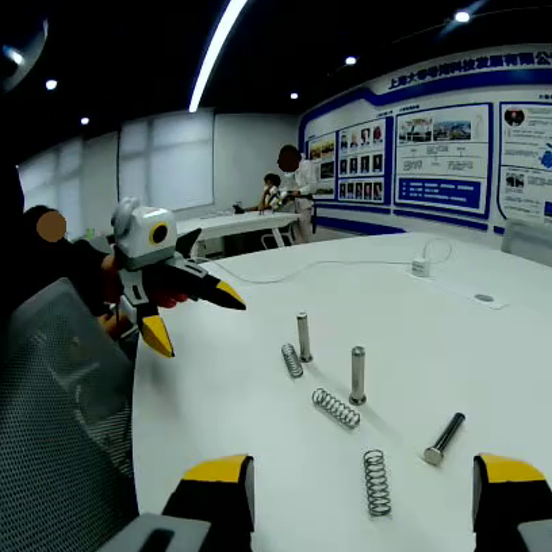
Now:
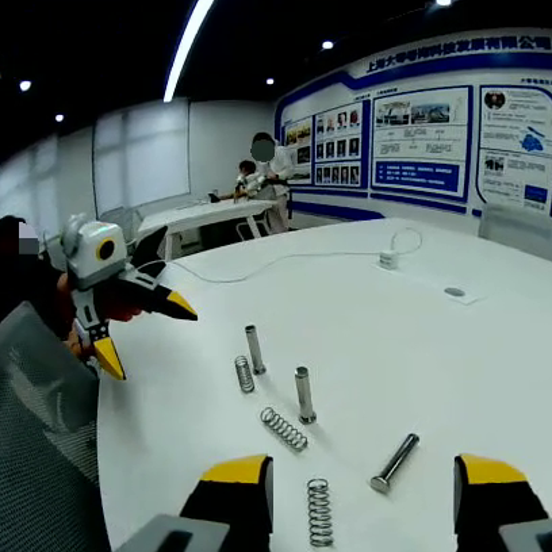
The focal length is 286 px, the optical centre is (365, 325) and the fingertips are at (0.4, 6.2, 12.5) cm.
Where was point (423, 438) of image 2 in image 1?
[466, 417]
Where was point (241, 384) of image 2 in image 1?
[289, 370]
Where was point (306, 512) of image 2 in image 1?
[363, 482]
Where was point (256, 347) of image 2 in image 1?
[306, 335]
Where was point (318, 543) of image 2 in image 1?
[375, 512]
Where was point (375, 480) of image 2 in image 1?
[428, 452]
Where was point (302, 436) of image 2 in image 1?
[355, 414]
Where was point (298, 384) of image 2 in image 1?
[354, 363]
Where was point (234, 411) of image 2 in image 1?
[280, 395]
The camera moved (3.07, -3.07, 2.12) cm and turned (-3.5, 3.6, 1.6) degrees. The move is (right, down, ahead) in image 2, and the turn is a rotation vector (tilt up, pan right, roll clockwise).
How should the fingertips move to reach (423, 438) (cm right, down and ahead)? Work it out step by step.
Same point in image 1: (466, 417)
Lens distortion: large, but it mostly cancels out here
With the camera's turn undone = (466, 417) rotated by (3.5, -3.6, -1.6) degrees = (447, 394)
Shift in y = 394 - 438 = -44 px
Pixels from centre = 394 - 325 = 69 px
Depth = (focal length × move down - pixels from centre × move ahead) / shift = (286 × (-3.07) - 69 × 2.12) / (-44) = (-878.02 - 146.28) / (-44) = -1024.3 / (-44) = 23.3 cm
Right of the camera ≈ 5.1 cm
Down from the camera ≈ 9.8 cm
From the fingertips = (right, down, depth) - fingertips = (5.1, 9.8, 23.3) - (0.4, 6.2, 12.5) = (4.7, 3.6, 10.8) cm
Between the fingers? no
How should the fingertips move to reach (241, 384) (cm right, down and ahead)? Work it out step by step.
Same point in image 1: (289, 370)
Lens distortion: too large to triangulate
Depth ≈ 27.7 cm
Right of the camera ≈ -13.0 cm
Down from the camera ≈ 6.3 cm
From the fingertips = (right, down, depth) - fingertips = (-13.0, 6.3, 27.7) - (0.4, 6.2, 12.5) = (-13.4, 0.1, 15.2) cm
Between the fingers? no
